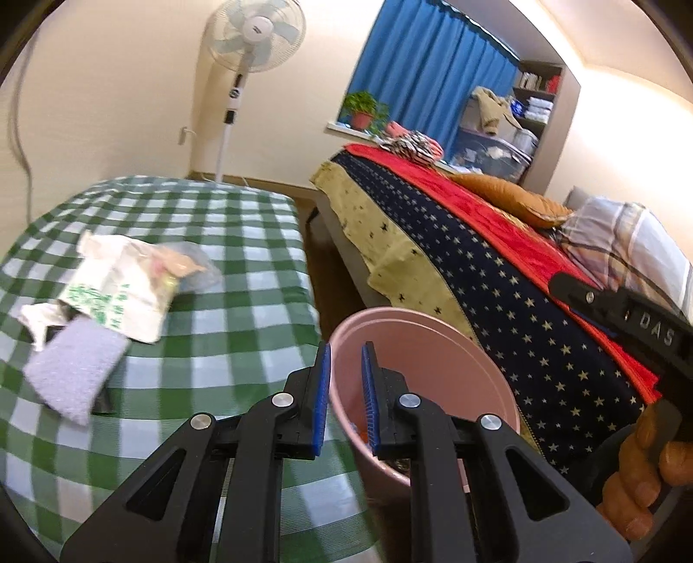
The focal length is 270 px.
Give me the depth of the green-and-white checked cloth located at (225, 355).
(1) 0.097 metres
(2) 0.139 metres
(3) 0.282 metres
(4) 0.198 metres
4
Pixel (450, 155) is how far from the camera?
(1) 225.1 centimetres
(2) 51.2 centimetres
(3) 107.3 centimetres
1
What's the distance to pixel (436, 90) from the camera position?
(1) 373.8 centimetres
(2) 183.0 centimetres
2
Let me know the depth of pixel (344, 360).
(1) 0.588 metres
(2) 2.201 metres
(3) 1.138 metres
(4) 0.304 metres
4
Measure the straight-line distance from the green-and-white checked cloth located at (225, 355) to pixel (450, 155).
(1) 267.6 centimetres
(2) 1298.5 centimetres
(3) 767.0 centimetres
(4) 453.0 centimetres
1
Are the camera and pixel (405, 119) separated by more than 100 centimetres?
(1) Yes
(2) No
1
